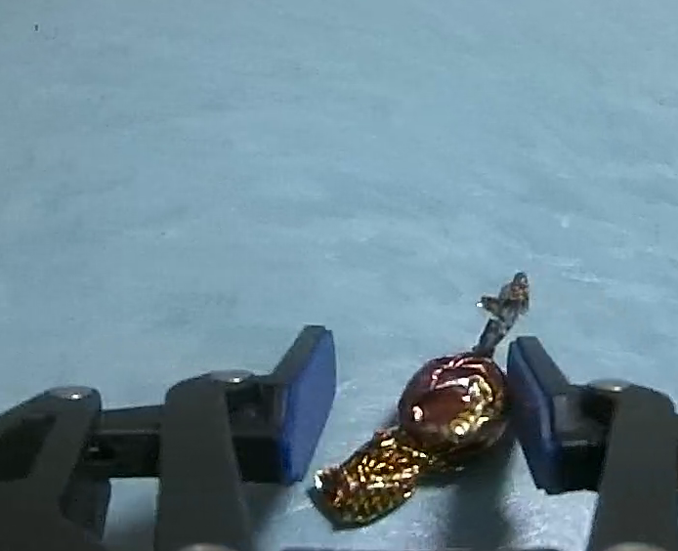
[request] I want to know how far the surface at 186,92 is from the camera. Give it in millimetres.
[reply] I'd say 283 mm.
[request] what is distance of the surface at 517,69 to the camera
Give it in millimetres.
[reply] Around 330 mm.
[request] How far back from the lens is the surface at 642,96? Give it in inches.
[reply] Roughly 12.8 in from the viewpoint.
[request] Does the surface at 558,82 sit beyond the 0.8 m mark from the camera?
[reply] no
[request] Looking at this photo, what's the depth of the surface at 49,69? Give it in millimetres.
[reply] Approximately 287 mm.
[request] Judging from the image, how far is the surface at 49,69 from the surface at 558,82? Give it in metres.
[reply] About 0.234 m.
